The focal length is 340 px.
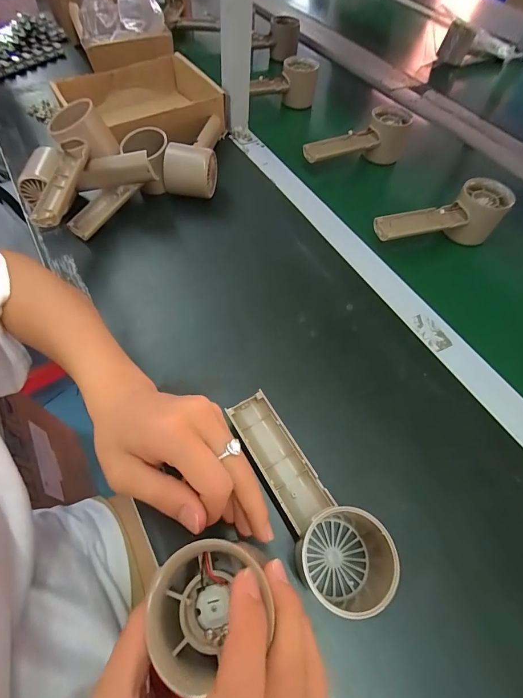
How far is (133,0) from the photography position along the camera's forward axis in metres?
0.55

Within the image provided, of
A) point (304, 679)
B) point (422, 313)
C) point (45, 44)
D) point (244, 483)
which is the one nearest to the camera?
point (304, 679)

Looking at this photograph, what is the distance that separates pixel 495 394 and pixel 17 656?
450mm

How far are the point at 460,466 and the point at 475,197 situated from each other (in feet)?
1.05

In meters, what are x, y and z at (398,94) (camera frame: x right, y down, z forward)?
(0.252, -0.466, 0.640)

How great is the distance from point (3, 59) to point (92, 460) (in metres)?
0.92

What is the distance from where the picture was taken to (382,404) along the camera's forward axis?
314 millimetres

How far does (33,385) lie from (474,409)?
1.10 m

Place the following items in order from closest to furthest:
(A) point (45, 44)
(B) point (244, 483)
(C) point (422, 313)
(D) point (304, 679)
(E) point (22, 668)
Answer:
(D) point (304, 679) < (B) point (244, 483) < (E) point (22, 668) < (C) point (422, 313) < (A) point (45, 44)

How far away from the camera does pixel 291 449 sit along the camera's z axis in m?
0.26

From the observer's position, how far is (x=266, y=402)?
0.28 metres

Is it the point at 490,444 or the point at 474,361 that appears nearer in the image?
the point at 490,444

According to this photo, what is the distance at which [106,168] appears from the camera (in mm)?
388

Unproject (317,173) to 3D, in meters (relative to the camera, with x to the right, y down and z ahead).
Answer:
(0.084, -0.263, 0.522)

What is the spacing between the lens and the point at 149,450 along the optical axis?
0.18 metres

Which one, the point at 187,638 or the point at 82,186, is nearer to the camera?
the point at 187,638

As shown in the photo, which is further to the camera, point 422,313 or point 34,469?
point 34,469

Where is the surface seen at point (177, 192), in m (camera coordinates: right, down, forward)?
(-0.108, -0.199, 0.439)

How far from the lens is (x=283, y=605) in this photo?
0.15m

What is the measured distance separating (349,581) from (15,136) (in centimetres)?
70.1

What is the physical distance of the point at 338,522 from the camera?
25.8 cm

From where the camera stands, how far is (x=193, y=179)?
42.2 centimetres

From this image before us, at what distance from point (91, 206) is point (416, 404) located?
1.366 feet
